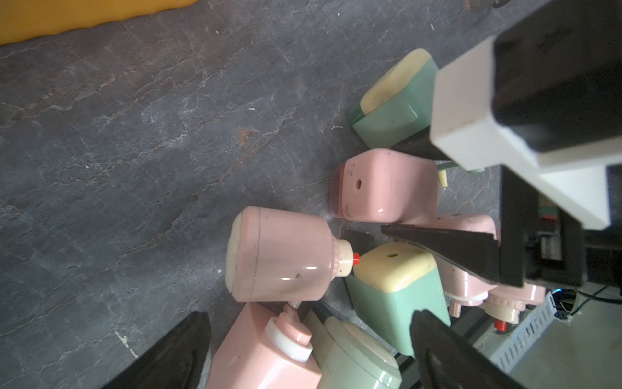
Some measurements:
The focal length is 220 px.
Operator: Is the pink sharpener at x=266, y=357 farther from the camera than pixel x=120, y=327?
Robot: No.
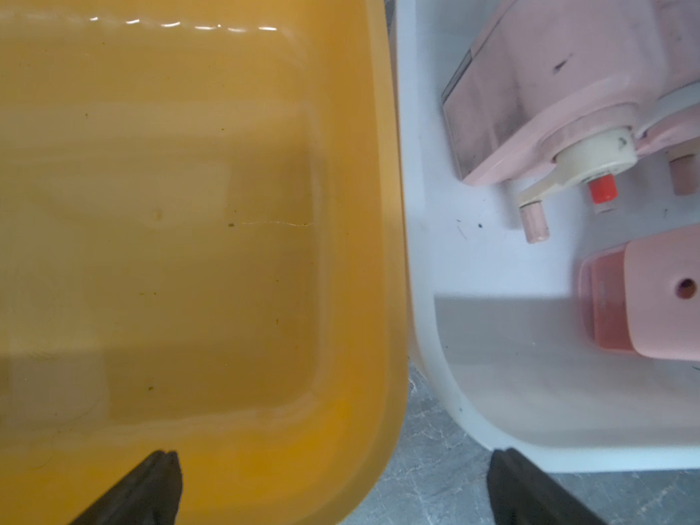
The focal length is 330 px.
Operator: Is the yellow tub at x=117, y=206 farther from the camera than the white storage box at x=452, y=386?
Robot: Yes.
